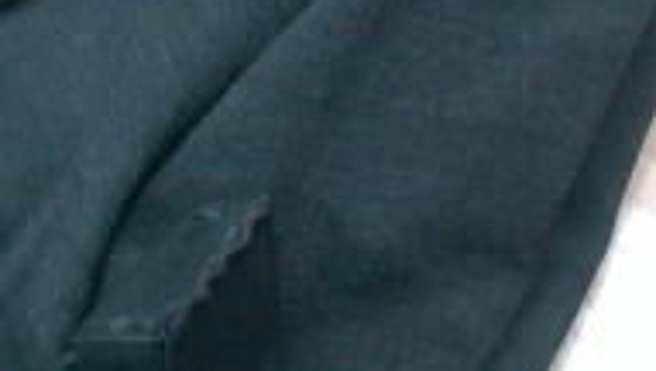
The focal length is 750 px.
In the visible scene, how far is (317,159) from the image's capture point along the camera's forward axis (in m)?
0.102

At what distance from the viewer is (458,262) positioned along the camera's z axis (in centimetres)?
9.3

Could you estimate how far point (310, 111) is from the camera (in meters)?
0.105

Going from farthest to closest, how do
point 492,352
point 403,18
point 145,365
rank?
1. point 403,18
2. point 492,352
3. point 145,365

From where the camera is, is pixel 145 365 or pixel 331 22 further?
pixel 331 22

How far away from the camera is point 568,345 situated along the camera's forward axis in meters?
0.099

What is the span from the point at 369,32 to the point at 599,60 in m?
0.033

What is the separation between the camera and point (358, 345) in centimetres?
9.1

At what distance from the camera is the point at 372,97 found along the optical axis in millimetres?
104

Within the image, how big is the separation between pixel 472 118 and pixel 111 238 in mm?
51

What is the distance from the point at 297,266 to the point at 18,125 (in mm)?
53

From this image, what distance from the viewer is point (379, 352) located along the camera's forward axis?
9.0 cm

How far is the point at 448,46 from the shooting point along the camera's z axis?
0.106m

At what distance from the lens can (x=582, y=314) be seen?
0.100 meters

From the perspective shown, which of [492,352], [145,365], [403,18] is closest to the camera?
[145,365]

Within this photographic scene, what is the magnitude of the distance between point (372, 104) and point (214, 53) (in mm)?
28

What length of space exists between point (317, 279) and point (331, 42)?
1.36 inches

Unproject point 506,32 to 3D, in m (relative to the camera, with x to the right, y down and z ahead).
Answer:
(0.026, -0.022, 0.105)

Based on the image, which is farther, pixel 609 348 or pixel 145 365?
pixel 609 348

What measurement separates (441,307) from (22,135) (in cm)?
7.0

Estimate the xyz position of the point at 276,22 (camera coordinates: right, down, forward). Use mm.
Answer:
(-7, -25, 116)

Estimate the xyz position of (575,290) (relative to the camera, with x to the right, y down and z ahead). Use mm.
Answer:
(32, 14, 93)

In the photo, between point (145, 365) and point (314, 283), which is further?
point (314, 283)
